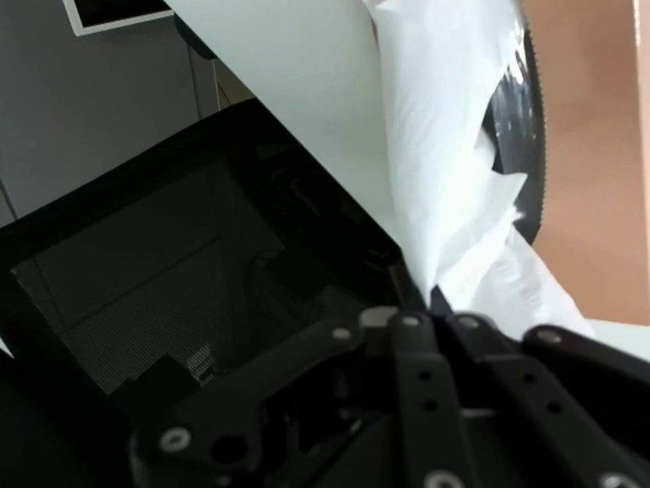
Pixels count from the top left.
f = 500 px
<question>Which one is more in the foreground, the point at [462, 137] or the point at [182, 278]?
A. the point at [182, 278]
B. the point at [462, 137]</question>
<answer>B</answer>
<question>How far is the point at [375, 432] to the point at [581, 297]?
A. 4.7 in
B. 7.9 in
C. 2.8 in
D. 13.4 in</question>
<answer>B</answer>
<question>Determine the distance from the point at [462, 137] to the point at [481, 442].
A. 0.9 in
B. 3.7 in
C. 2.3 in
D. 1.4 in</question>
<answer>B</answer>
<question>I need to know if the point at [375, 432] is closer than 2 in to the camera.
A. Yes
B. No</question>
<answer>B</answer>
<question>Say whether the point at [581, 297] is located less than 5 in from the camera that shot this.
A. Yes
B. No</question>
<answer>B</answer>
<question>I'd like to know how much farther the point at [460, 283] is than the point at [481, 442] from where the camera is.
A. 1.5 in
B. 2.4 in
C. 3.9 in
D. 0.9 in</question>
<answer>B</answer>
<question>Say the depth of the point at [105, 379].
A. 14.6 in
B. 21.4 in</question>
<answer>B</answer>
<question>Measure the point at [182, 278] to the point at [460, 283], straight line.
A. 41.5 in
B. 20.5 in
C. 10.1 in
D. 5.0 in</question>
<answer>B</answer>
